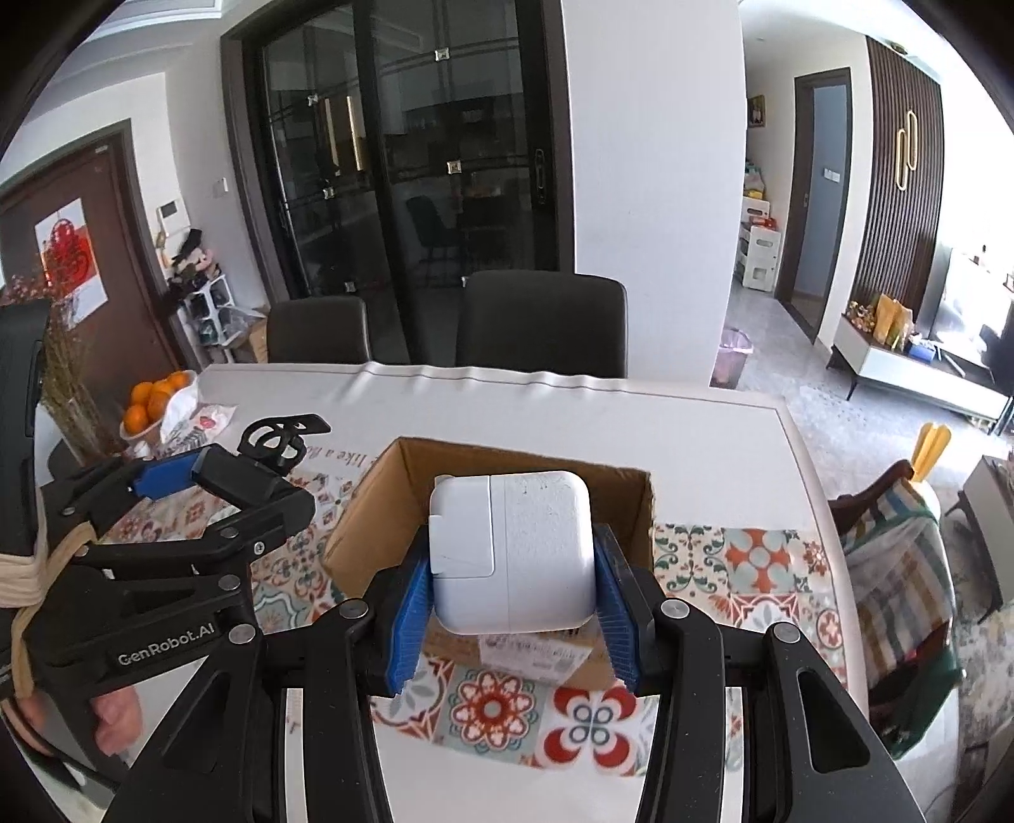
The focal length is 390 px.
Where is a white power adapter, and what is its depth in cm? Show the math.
Pixel: (512, 555)
Opposite edges: (430, 558), (592, 548)
Size in the image = sqrt((592 - 430)^2 + (558 - 548)^2) = 162 px
Actual size: about 4.3 cm
Distance from the camera = focal length * actual size / size in the image = 390 * 4.3 / 162 = 10.4 cm
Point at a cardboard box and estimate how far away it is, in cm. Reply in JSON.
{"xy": [378, 524], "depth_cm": 33.9}
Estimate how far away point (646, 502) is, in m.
0.296
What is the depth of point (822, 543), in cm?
37.6
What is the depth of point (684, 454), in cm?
51.9
